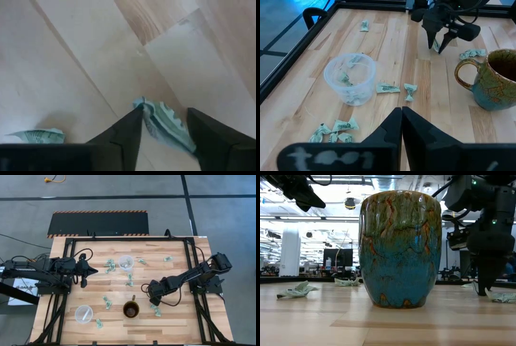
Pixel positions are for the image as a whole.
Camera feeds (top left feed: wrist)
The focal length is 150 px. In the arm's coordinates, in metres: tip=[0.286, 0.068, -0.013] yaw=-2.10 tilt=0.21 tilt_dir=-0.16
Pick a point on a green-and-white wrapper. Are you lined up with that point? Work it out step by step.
Green-and-white wrapper: at (165, 124)
Going straight down, the gripper lands at: (165, 112)
Gap right in the image ≈ 0.000 m
Gap up in the image ≈ -0.004 m
Image right, in the arm's axes = (cos(yaw), sin(yaw)) = (cos(-2.10), sin(-2.10)) = (-0.505, -0.863)
Image up, in the arm's axes = (-sin(yaw), cos(yaw)) = (0.863, -0.505)
Move = gap right × image right + gap up × image up = 0.000 × (-0.505, -0.863) + (-0.004) × (0.863, -0.505) = (-0.003, 0.002) m
Target = tip + move = (0.286, 0.068) + (-0.003, 0.002) = (0.283, 0.070) m
Length of the move = √((-0.003)² + 0.002²) = 0.004 m
Lined up (within 0.02 m)? 0.004 < 0.02, so yes
